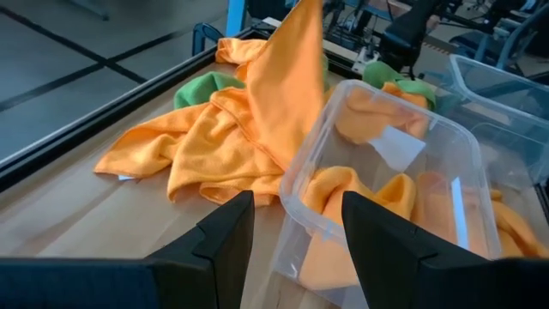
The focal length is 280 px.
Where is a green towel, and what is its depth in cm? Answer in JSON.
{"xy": [193, 93], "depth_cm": 46.9}
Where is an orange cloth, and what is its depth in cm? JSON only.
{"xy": [227, 141], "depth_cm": 41.5}
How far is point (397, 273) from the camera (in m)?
0.068
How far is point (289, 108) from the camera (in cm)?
42.6
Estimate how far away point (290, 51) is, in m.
0.423
